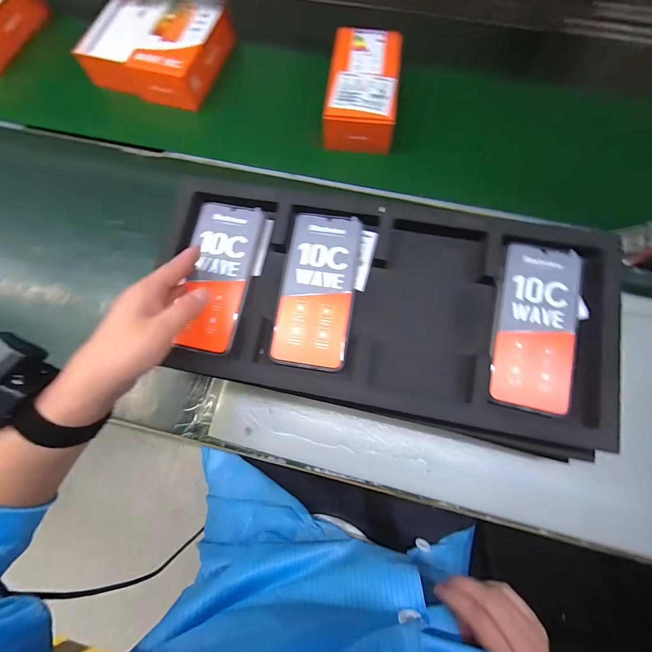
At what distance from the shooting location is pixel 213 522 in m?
0.498

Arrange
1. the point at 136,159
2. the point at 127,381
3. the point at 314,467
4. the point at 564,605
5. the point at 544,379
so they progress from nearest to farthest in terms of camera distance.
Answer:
1. the point at 127,381
2. the point at 544,379
3. the point at 314,467
4. the point at 136,159
5. the point at 564,605

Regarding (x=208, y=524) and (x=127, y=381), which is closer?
(x=127, y=381)

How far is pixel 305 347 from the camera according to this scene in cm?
32.9

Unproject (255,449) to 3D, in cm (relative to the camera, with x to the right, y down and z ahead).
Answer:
(-8.7, 15.3, 39.2)

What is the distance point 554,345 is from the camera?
31.8cm

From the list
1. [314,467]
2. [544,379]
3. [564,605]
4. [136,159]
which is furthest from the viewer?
[564,605]

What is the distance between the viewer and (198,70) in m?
0.508

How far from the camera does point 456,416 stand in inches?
12.27

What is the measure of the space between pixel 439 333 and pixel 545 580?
71.3 cm

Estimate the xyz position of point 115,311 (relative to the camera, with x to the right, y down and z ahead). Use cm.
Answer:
(-16.0, -1.1, 24.0)

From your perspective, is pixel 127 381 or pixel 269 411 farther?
pixel 269 411

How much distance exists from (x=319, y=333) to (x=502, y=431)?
0.658 ft

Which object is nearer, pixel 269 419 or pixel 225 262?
pixel 225 262

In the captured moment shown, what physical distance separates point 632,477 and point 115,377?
0.669 metres

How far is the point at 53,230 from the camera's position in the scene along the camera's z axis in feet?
1.533

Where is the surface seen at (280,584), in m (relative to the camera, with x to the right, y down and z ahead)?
(-0.045, 0.252, 0.307)

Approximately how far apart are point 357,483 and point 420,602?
0.122m

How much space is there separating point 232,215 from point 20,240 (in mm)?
350

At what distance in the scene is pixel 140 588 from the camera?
93.4 centimetres

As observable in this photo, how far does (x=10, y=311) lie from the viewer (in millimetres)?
455

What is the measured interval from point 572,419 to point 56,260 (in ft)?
2.218

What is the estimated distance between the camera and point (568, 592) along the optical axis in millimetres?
635
